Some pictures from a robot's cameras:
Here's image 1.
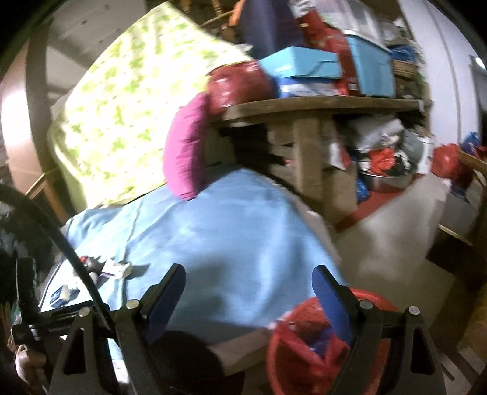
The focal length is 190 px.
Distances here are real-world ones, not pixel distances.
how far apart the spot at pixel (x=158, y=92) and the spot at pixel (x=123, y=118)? 35.9 centimeters
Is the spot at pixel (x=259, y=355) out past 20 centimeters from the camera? yes
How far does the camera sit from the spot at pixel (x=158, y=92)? 75.7 centimeters
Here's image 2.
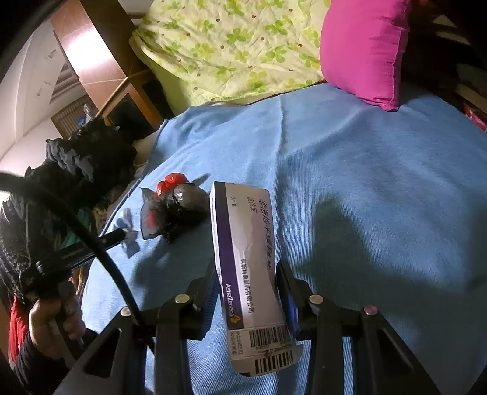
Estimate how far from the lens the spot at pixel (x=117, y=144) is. 66.3 centimeters
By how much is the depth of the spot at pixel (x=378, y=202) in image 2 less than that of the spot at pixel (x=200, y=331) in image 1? 10.9 centimeters
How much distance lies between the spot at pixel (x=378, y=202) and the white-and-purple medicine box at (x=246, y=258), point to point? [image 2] 13.9 centimeters
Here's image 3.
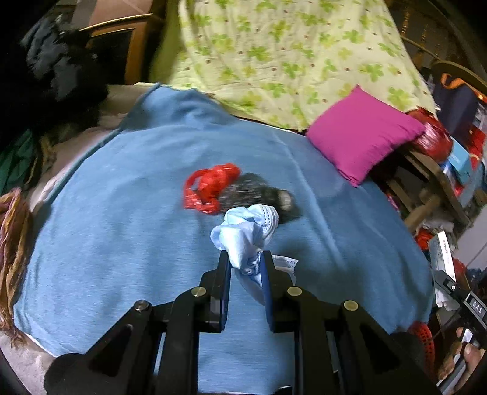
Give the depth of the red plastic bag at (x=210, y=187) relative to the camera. 29.7 centimeters
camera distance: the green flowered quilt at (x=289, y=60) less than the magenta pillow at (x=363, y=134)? no
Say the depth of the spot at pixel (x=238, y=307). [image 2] 8.9 centimeters
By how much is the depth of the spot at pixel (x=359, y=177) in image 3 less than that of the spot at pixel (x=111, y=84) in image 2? 14.4 centimeters
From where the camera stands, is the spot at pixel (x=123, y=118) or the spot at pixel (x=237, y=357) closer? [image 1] the spot at pixel (x=237, y=357)
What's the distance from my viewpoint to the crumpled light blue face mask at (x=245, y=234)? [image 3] 12.1 centimeters
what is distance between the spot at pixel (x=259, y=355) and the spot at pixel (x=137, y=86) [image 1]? 143.6 centimeters
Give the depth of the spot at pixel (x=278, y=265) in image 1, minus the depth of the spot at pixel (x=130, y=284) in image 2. 7.4 centimeters
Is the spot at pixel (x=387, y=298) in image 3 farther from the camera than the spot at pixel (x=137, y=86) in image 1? no
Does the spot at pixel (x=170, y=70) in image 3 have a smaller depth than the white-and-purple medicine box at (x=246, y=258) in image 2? no
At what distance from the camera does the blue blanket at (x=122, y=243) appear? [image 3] 20.3 centimeters
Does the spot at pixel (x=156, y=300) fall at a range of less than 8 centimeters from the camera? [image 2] no
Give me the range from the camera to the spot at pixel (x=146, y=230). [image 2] 22.7 centimeters
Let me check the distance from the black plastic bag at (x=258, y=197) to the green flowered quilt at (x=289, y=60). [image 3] 94.8 centimeters
